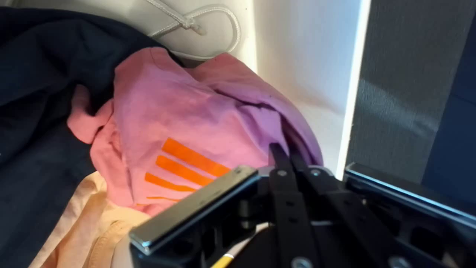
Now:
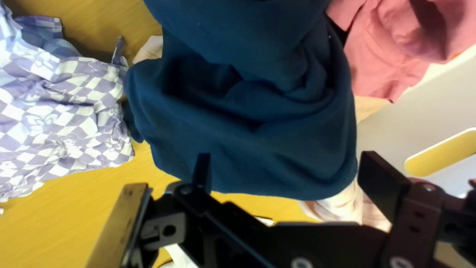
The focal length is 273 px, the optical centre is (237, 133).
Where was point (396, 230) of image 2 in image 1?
on the gripper
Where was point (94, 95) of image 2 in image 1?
out of view
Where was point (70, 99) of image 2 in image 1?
out of view
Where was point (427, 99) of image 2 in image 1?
hidden
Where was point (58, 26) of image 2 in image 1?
out of view
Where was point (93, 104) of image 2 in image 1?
out of view
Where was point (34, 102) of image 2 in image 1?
out of view
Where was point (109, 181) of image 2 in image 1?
out of view
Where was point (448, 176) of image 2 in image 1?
out of view
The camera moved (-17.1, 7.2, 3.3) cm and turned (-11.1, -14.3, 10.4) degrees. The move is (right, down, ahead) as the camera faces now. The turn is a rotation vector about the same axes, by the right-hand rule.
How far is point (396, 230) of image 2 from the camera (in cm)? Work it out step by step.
Same point in image 1: it moves with the camera, so can't triangulate
Depth by eye ≈ 8.0 cm
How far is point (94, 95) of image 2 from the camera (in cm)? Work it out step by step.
Same point in image 1: out of view, so can't triangulate
Depth by eye ≈ 25.4 cm
